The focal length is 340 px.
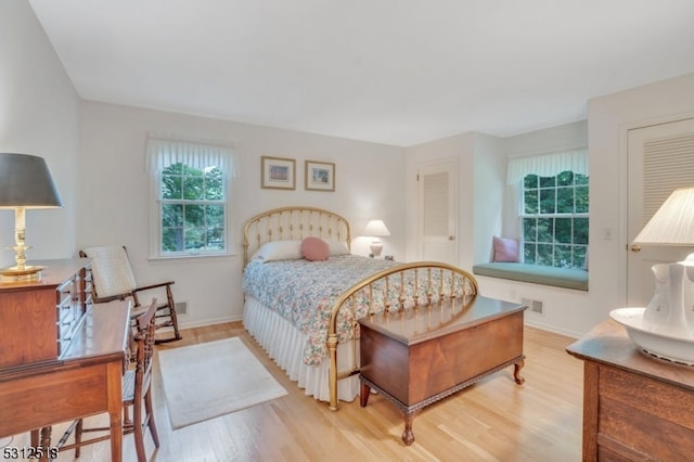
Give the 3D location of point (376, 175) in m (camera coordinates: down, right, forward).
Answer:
(-0.87, 0.47, 5.30)

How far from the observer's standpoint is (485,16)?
2016 millimetres

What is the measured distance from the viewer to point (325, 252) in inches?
159

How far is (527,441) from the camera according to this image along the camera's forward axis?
190 centimetres

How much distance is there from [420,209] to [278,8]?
152 inches

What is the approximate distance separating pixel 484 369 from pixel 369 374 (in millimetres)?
809

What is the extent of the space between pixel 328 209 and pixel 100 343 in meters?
3.70

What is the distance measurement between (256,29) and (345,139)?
288 centimetres

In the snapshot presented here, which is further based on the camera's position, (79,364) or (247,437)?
(247,437)

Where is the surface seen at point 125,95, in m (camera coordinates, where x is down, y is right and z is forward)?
(-1.30, -2.14, 3.27)

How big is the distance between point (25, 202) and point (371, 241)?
425cm

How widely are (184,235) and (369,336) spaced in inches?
107

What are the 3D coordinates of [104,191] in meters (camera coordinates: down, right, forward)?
(-0.40, -2.47, 3.46)

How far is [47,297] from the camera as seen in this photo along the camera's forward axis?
1083 millimetres

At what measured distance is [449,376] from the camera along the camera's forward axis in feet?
6.89

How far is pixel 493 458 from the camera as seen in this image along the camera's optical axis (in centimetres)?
177

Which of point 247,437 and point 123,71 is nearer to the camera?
point 247,437

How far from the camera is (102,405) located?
3.83 ft

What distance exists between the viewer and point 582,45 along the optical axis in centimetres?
234

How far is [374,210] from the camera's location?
5.30m

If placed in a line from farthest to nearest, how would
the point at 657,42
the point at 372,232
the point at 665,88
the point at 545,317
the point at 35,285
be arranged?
the point at 372,232 → the point at 545,317 → the point at 665,88 → the point at 657,42 → the point at 35,285

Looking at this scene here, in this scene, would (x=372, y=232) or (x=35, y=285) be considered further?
(x=372, y=232)

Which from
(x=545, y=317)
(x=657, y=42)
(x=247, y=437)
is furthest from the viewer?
(x=545, y=317)
